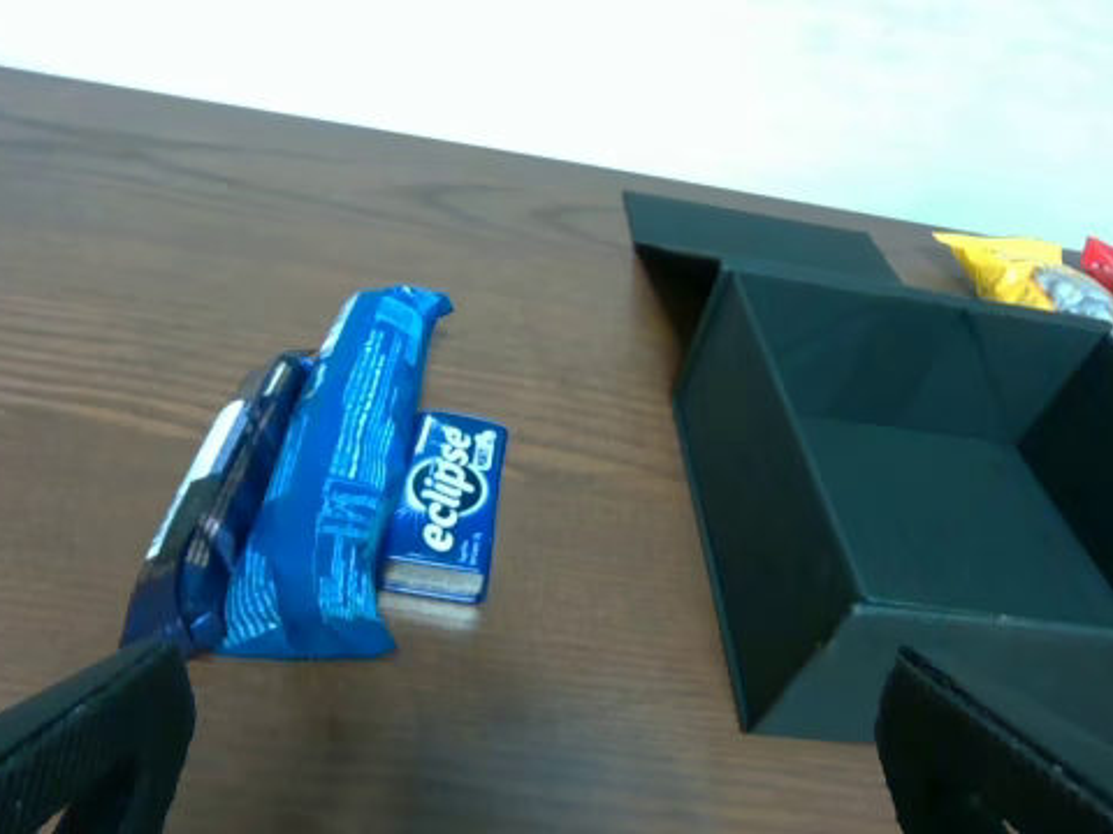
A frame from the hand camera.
- I need the width of the blue packet near <439, 536>. I need it in mm.
- 35mm
- what is distance of the long blue wrapper near <300, 603> to the camera
I need it in mm.
- 233mm
